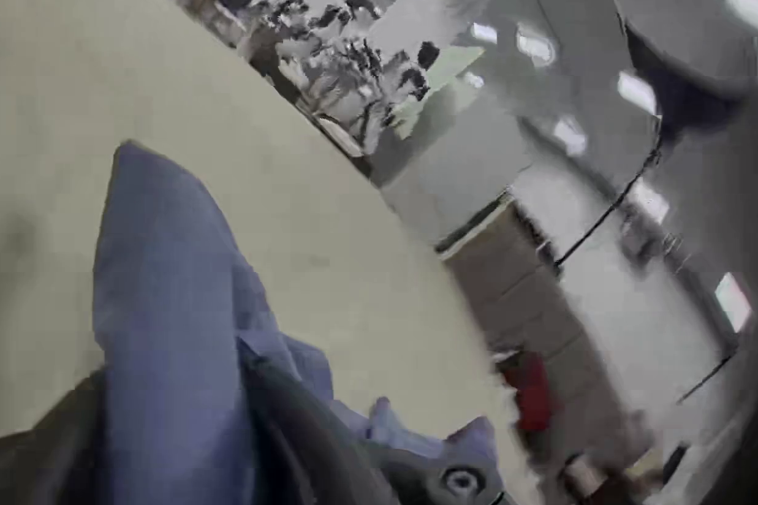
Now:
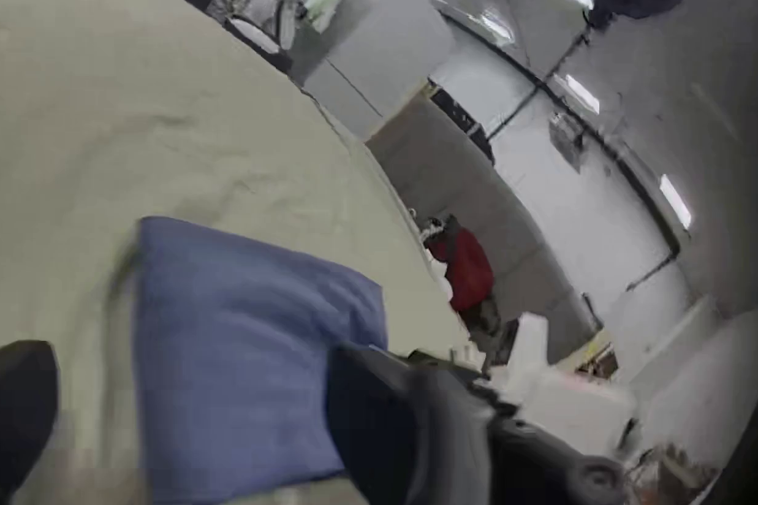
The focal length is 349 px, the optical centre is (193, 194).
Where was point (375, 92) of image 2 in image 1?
[452, 203]
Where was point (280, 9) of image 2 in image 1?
[367, 112]
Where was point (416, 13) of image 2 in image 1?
[496, 125]
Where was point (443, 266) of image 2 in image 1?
[513, 390]
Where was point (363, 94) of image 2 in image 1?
[440, 204]
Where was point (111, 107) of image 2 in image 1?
[269, 241]
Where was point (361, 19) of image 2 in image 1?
[444, 129]
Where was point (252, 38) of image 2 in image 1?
[337, 139]
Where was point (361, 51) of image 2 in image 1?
[442, 160]
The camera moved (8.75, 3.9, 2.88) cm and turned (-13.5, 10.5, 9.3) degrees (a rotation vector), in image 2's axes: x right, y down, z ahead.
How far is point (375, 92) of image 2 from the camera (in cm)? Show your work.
Same point in image 1: (452, 203)
Lens distortion: too large to triangulate
Depth by eye ≈ 312.8 cm
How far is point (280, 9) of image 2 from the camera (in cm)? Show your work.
Same point in image 1: (367, 112)
Lens distortion: too large to triangulate
Depth by eye ≈ 276.3 cm
